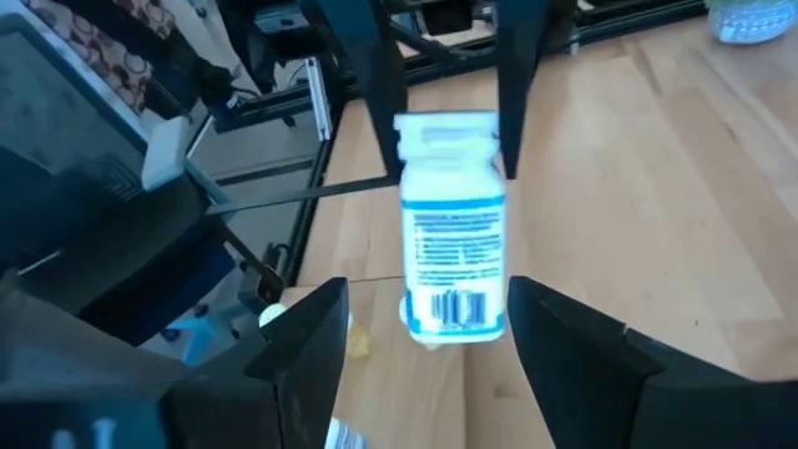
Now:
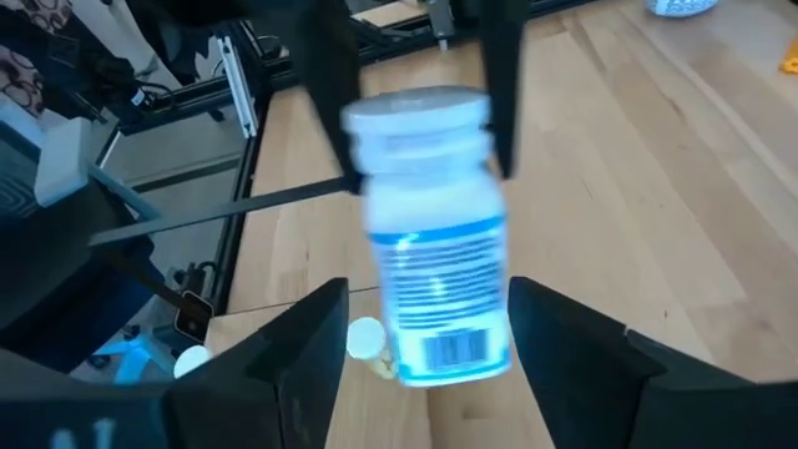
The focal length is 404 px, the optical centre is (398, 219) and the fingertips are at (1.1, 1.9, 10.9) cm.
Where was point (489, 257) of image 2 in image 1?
[491, 229]
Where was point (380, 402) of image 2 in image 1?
[422, 375]
